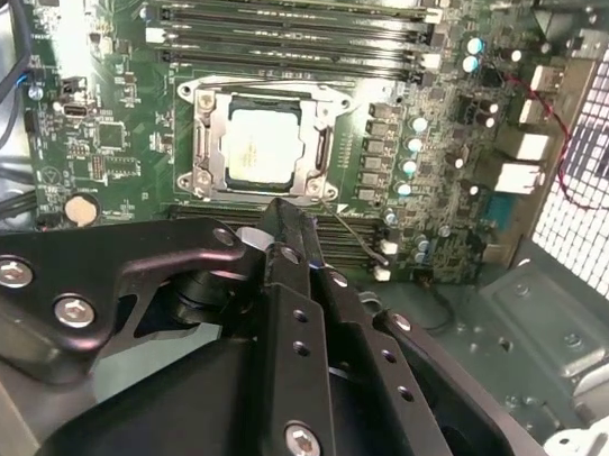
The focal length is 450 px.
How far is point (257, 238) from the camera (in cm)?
13.4
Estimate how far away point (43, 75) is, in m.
0.256
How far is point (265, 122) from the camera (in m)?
0.262
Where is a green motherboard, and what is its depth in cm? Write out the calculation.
Pixel: (351, 99)
Opposite edges: (27, 131), (497, 131)
Size in pixels = 497 − 27 = 470 px
True size ≈ 28.7 cm
Distance from the camera = focal length × true size ÷ size in pixels = 450 × 28.7 ÷ 470 = 27.5 cm
